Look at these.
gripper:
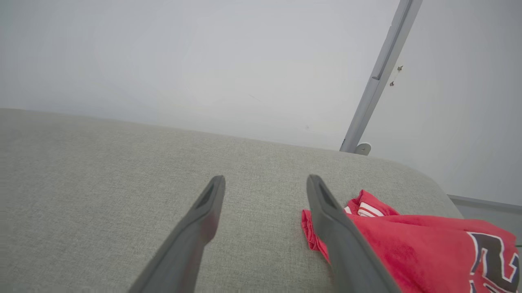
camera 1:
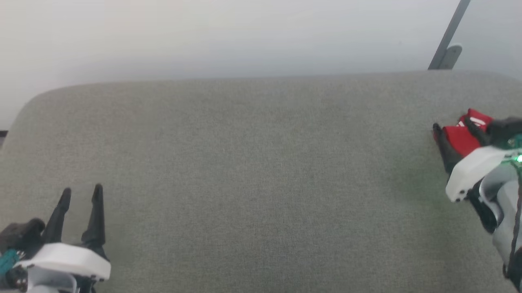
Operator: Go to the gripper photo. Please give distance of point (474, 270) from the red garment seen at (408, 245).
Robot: approx. 7.0 centimetres
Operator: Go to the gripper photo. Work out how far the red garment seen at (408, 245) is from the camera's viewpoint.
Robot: approx. 17.9 centimetres
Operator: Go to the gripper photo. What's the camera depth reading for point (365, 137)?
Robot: approx. 63.9 centimetres
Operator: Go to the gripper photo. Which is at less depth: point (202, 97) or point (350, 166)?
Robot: point (350, 166)
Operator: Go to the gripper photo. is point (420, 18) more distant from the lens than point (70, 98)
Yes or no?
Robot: no
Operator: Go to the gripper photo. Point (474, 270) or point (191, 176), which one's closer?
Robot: point (474, 270)
